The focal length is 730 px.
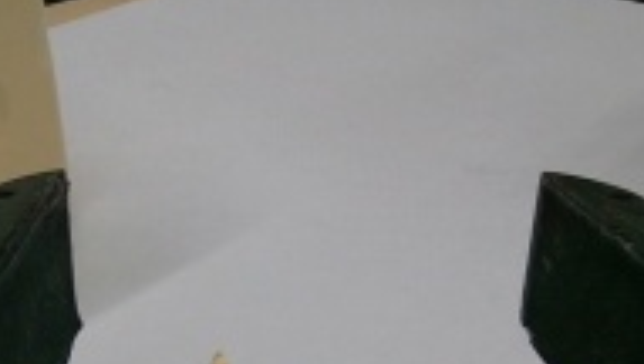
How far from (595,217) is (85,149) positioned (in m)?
0.291

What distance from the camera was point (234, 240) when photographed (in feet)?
0.944

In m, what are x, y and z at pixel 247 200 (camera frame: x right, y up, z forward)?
(-0.032, -0.008, 0.314)

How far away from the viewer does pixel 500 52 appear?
0.476m

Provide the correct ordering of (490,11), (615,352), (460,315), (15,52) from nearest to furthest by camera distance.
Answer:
1. (615,352)
2. (15,52)
3. (460,315)
4. (490,11)

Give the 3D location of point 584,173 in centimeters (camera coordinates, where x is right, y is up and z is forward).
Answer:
(12.0, 0.3, 35.1)

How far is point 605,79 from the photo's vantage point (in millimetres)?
448

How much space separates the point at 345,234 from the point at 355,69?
0.169 meters

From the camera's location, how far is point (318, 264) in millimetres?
279

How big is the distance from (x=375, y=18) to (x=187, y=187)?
25.0 centimetres

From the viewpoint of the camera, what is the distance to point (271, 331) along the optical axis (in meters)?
0.245

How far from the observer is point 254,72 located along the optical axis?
43.1 cm

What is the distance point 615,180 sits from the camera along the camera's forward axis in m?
0.346

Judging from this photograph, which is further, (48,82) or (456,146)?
(456,146)

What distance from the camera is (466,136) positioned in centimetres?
37.6

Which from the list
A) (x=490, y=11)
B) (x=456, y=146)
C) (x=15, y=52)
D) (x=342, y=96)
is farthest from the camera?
(x=490, y=11)

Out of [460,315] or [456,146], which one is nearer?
[460,315]

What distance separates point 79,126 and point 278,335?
0.180 metres

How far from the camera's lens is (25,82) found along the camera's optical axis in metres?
0.242

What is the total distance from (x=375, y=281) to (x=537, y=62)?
0.246 meters

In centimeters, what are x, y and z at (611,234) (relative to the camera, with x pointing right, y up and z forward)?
(3.4, -0.6, 8.9)

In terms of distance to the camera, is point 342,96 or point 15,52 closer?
point 15,52

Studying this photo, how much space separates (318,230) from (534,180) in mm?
109
